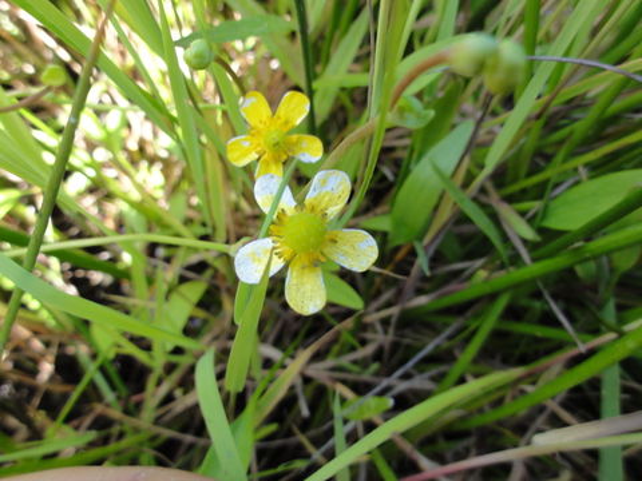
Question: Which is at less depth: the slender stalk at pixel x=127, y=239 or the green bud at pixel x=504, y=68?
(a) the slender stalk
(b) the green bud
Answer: b

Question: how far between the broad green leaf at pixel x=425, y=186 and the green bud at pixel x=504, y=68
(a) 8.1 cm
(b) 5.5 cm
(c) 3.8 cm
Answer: c

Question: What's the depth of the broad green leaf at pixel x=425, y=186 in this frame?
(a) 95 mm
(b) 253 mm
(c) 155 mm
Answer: a

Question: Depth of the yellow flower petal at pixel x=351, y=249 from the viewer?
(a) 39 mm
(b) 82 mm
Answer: b

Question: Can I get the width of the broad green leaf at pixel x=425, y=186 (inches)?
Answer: 0.2 in

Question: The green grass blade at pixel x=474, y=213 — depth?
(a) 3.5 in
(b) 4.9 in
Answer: a

